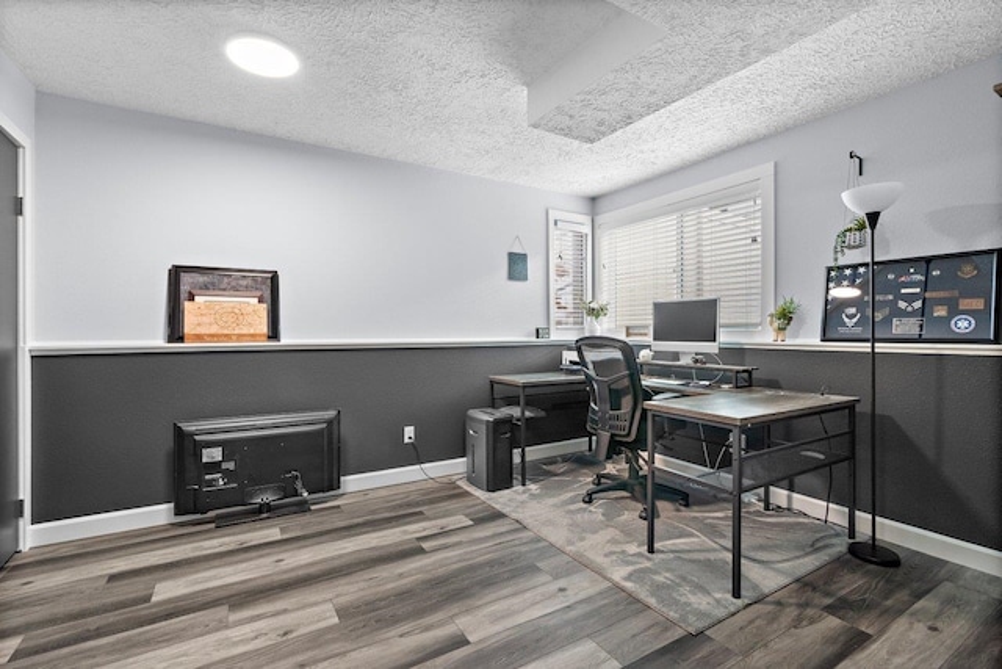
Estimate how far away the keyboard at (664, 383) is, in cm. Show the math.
Endpoints: (642, 381), (686, 387)
True span ≈ 31.3 cm
Apparent span = √((686 − 642)² + (387 − 381)²) = 44 px
Focal length ≈ 450 px
Distance = focal length × true span / apparent span = 450 × 31.3 / 44 = 320.1 cm
